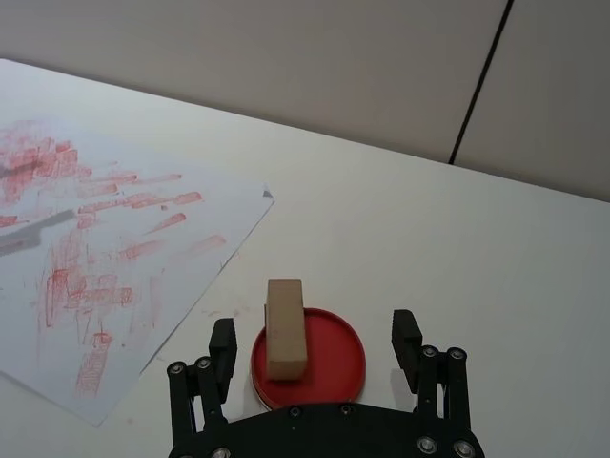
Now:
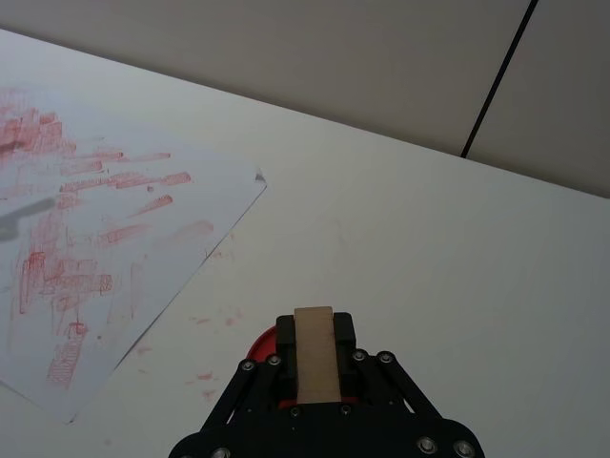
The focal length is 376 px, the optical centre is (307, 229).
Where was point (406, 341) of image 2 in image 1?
hidden
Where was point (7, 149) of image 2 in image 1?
[26, 175]
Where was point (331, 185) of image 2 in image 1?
[334, 198]
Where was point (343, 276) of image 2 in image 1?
[351, 281]
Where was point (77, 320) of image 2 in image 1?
[101, 330]
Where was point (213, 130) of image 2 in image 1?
[220, 152]
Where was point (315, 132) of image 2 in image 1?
[316, 150]
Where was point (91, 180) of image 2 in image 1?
[107, 201]
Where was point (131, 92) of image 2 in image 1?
[140, 119]
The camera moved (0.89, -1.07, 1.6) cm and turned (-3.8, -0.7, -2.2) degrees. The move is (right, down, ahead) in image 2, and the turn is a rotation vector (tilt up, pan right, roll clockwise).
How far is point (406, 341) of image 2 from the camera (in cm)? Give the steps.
Match in image 1: hidden, so can't triangulate
Estimated depth ≈ 22.7 cm
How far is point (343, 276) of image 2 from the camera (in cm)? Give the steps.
Match in image 1: (351, 281)
Lens distortion: small
With the camera's turn undone = (351, 281) rotated by (3.8, 0.7, 2.2) degrees = (354, 258)
Parallax in y = 258 - 276 = -18 px
Pixels from centre = 258 - 229 = 29 px
Depth = (focal length × move down - pixels from centre × move ahead) / parallax = (376 × (-1.07) - 29 × 1.6) / (-18) = (-402.32 - 46.4) / (-18) = -448.72 / (-18) = 24.9 cm
